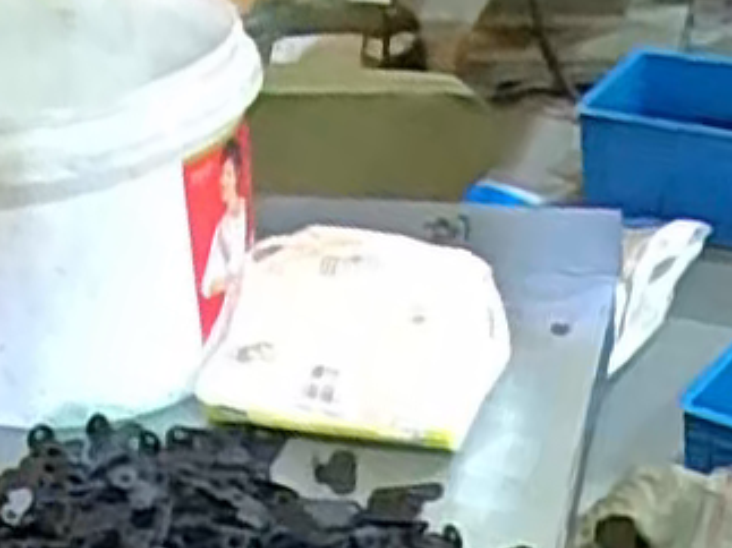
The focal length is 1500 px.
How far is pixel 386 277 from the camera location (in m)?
0.627

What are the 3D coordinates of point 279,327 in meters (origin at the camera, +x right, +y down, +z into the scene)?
(-0.037, 0.023, 0.659)

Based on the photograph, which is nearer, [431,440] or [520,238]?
[431,440]

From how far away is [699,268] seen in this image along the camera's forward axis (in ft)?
7.704

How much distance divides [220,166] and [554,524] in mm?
214

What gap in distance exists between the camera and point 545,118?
109.27 inches

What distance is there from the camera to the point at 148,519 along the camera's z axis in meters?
0.589

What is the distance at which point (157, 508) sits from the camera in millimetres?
597

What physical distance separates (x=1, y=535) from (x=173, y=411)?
117 millimetres

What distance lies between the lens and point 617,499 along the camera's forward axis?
1.482 metres

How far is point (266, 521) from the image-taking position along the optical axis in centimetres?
58.6

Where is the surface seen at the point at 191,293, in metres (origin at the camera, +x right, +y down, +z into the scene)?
(-0.078, 0.009, 0.678)

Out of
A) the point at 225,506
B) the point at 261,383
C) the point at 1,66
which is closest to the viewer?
the point at 225,506

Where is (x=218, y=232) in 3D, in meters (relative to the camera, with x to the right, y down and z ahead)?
(-0.066, -0.019, 0.681)

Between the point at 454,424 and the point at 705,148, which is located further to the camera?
the point at 705,148

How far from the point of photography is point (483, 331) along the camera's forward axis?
2.174ft

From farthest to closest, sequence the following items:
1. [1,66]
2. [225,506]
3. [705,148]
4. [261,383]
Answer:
[705,148], [1,66], [261,383], [225,506]

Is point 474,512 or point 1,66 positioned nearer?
point 474,512

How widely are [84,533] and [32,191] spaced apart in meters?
0.141

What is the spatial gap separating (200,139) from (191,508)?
0.158 metres

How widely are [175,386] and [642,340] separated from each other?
1492mm

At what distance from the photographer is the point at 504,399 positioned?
2.208 feet

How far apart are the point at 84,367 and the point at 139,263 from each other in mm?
56
